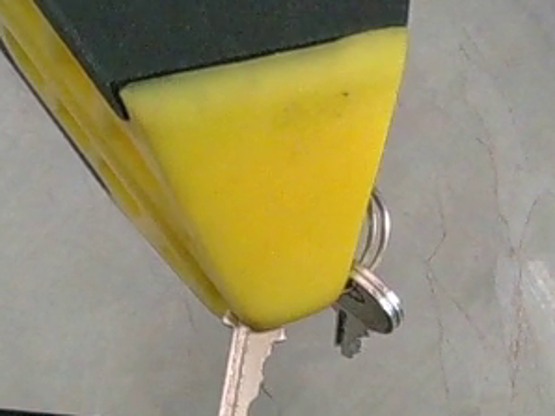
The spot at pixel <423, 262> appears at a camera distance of thirty centimetres.
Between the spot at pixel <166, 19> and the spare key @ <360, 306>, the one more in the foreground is the spot at pixel <166, 19>.
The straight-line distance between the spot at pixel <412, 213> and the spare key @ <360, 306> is twenty-one centimetres.
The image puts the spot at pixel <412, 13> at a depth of thirty-seven centimetres.
